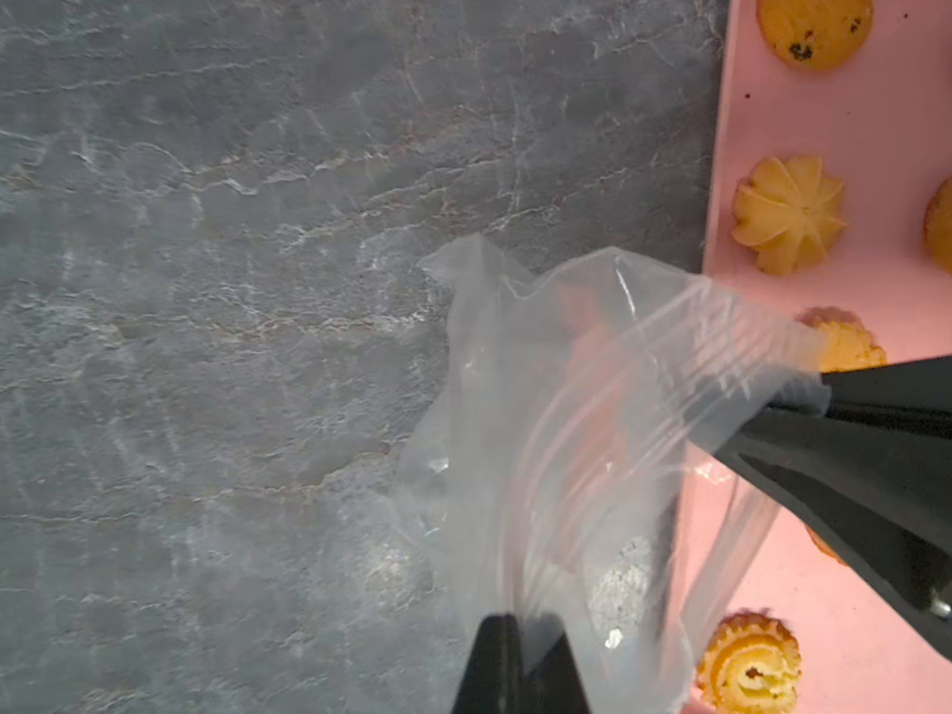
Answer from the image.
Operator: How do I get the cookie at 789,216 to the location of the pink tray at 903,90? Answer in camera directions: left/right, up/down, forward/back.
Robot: right 1.8 inches / up 1.8 inches / forward 0.2 inches
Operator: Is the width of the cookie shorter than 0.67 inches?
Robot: no
